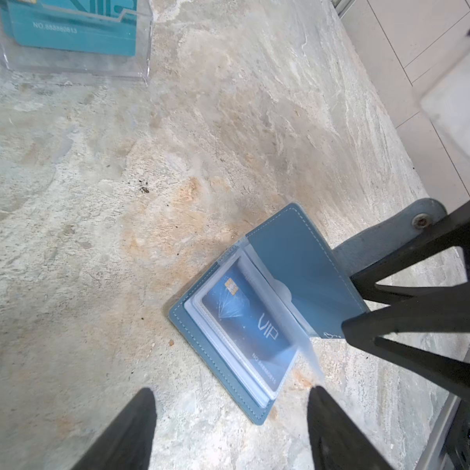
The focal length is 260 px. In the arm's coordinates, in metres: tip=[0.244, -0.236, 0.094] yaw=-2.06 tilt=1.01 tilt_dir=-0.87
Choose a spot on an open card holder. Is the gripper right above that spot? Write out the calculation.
Open card holder: at (290, 252)
Where the gripper would land: (153, 394)
Offset right in the picture ≈ 0.069 m
Offset up in the picture ≈ 0.082 m
Picture right, in the arm's axes = (cos(yaw), sin(yaw)) = (cos(-2.06), sin(-2.06)) = (-0.470, -0.883)
Picture up, in the arm's axes = (-sin(yaw), cos(yaw)) = (0.883, -0.470)
Move = offset right × picture right + offset up × picture up = 0.069 × (-0.470, -0.883) + 0.082 × (0.883, -0.470) = (0.040, -0.099) m
New position = tip + move = (0.244, -0.236) + (0.040, -0.099) = (0.284, -0.335) m
Length of the move = √(0.040² + (-0.099)²) = 0.107 m
Lined up (within 0.02 m)? 0.107 ≥ 0.02, so no
